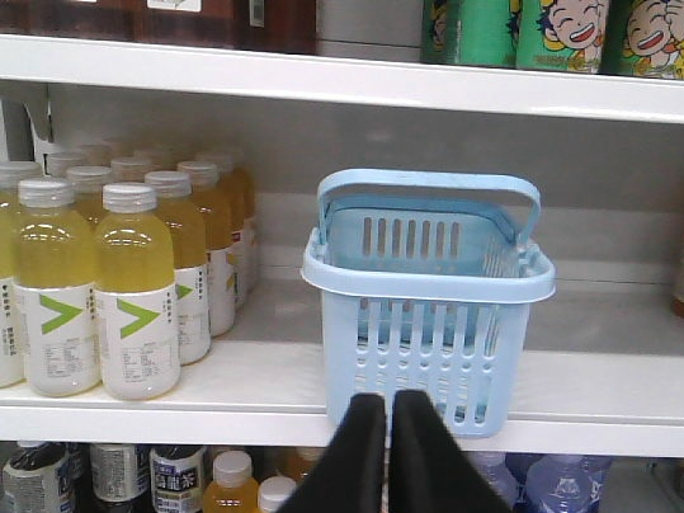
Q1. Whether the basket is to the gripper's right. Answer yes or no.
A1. Yes

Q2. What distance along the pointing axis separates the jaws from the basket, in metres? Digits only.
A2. 0.316

